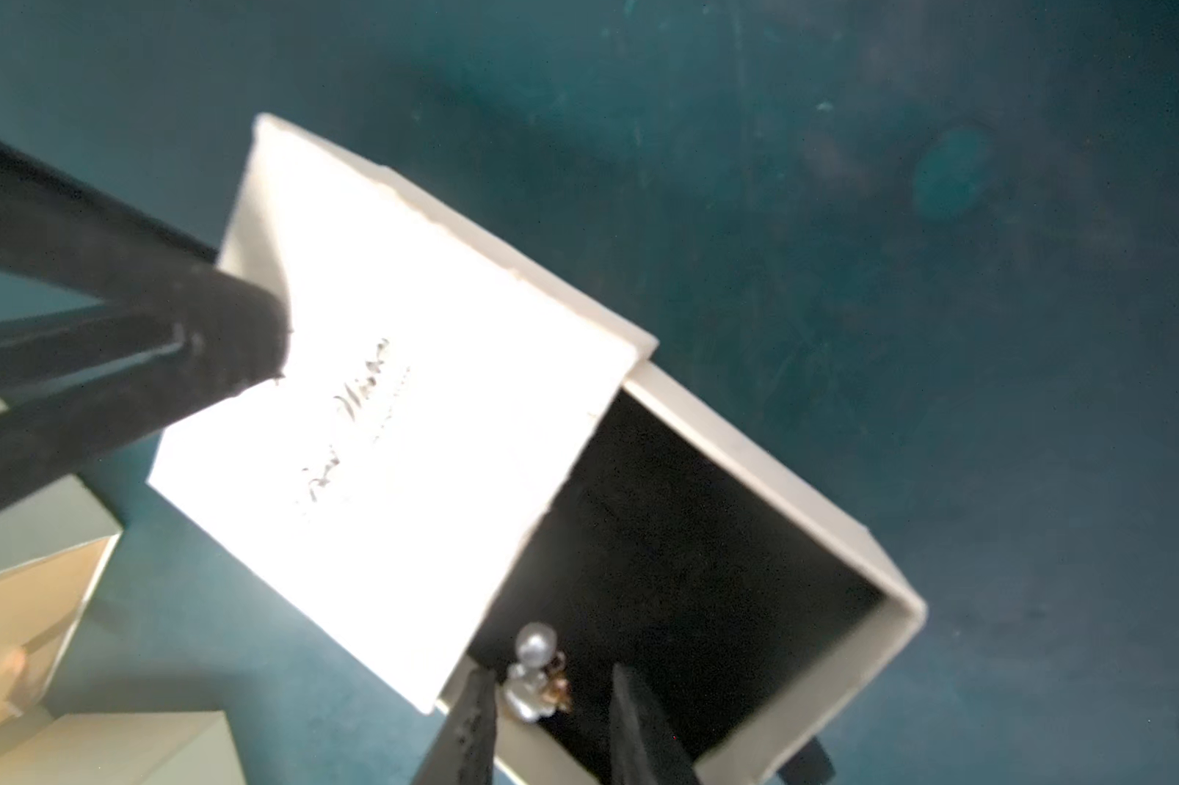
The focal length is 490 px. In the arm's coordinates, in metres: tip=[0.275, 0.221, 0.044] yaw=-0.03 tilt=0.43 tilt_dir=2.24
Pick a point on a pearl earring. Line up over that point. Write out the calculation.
Pearl earring: pixel (531, 670)
Where the gripper would land: (551, 663)
Offset right in the image ≈ -0.004 m
Offset up in the image ≈ -0.002 m
Image right, in the arm's axes = (cos(yaw), sin(yaw)) = (cos(-0.03), sin(-0.03)) = (1.000, -0.030)
Image up, in the arm's axes = (-sin(yaw), cos(yaw)) = (0.030, 1.000)
Move = offset right × image right + offset up × image up = -0.004 × (1.000, -0.030) + (-0.002) × (0.030, 1.000) = (-0.004, -0.002) m
New position = tip + move = (0.275, 0.221) + (-0.004, -0.002) = (0.271, 0.219) m
Distance to move = √((-0.004)² + (-0.002)²) = 0.004 m
Lined up before moving (within 0.02 m)? 0.004 < 0.02, so yes
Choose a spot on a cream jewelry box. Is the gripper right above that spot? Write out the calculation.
Cream jewelry box: pixel (402, 414)
Where the gripper would land: (551, 663)
Offset right in the image ≈ -0.025 m
Offset up in the image ≈ 0.052 m
Image right, in the arm's axes = (cos(yaw), sin(yaw)) = (cos(-0.03), sin(-0.03)) = (1.000, -0.030)
Image up, in the arm's axes = (-sin(yaw), cos(yaw)) = (0.030, 1.000)
Move = offset right × image right + offset up × image up = -0.025 × (1.000, -0.030) + 0.052 × (0.030, 1.000) = (-0.023, 0.053) m
New position = tip + move = (0.275, 0.221) + (-0.023, 0.053) = (0.252, 0.274) m
Distance to move = √((-0.023)² + 0.053²) = 0.058 m
Lined up (within 0.02 m)? 0.058 ≥ 0.02, so no
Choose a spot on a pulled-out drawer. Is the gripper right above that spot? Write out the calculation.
Pulled-out drawer: pixel (891, 598)
Where the gripper would land: (551, 663)
Offset right in the image ≈ 0.057 m
Offset up in the image ≈ 0.029 m
Image right, in the arm's axes = (cos(yaw), sin(yaw)) = (cos(-0.03), sin(-0.03)) = (1.000, -0.030)
Image up, in the arm's axes = (-sin(yaw), cos(yaw)) = (0.030, 1.000)
Move = offset right × image right + offset up × image up = 0.057 × (1.000, -0.030) + 0.029 × (0.030, 1.000) = (0.058, 0.027) m
New position = tip + move = (0.275, 0.221) + (0.058, 0.027) = (0.333, 0.248) m
Distance to move = √(0.058² + 0.027²) = 0.064 m
Lined up (within 0.02 m)? 0.064 ≥ 0.02, so no
